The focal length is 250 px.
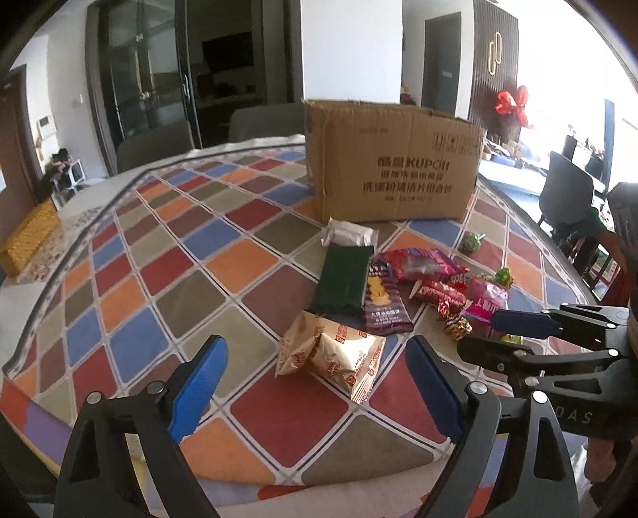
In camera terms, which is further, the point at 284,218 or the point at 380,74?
the point at 380,74

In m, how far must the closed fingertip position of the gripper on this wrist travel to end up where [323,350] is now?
0.029

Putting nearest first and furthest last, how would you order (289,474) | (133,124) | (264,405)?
(289,474) → (264,405) → (133,124)

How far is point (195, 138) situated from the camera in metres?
1.339

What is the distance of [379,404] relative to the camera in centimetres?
15.7

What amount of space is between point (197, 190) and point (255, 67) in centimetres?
144.3

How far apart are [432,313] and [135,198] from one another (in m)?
0.623

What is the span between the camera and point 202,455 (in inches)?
4.89

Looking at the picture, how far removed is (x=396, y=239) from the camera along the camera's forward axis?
0.969 ft

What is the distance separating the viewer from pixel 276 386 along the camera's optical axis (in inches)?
6.74

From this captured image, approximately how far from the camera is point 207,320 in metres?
0.215

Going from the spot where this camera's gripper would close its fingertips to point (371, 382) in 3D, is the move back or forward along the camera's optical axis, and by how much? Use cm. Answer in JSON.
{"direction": "forward", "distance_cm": 2.3}

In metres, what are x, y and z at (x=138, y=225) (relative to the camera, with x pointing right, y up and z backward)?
(-0.319, 0.083, -0.352)

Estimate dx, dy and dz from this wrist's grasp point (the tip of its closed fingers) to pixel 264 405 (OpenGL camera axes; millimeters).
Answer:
(-38, -65, -29)

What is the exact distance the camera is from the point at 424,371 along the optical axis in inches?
3.46

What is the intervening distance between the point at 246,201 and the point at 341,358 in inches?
12.22

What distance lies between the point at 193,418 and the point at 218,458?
0.100 m

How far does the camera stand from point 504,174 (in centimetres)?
183.2

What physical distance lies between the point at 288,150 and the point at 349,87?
3.258 feet

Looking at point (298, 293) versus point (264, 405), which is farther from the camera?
point (298, 293)

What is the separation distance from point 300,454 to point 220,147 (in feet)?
2.627

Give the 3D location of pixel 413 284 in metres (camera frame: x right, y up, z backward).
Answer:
(0.101, -0.014, -0.240)

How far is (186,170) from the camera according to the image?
1.758 feet

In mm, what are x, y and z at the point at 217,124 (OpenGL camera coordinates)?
(-1330, 1989, -2702)

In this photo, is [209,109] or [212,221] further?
[209,109]

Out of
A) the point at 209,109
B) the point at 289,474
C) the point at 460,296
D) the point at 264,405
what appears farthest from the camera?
the point at 209,109

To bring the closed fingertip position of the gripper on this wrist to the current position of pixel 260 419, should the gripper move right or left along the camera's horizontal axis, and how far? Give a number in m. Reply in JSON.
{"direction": "left", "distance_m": 0.039}
